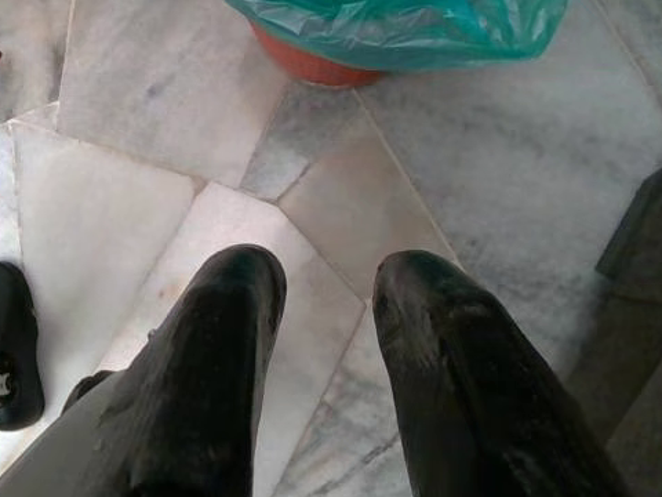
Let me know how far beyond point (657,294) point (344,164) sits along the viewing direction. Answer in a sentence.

Point (344,164) sits 12.7 cm further back.

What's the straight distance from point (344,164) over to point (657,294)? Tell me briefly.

~32.9 cm

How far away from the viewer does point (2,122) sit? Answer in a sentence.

The depth is 60.6 cm.

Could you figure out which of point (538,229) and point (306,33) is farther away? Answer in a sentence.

Point (538,229) is further away.

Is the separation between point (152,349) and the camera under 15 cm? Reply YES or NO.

YES

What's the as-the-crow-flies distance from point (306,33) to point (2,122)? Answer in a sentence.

They're about 43.8 cm apart.

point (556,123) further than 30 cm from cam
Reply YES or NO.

YES

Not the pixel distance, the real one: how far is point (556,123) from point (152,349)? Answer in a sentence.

I get 66.0 cm.

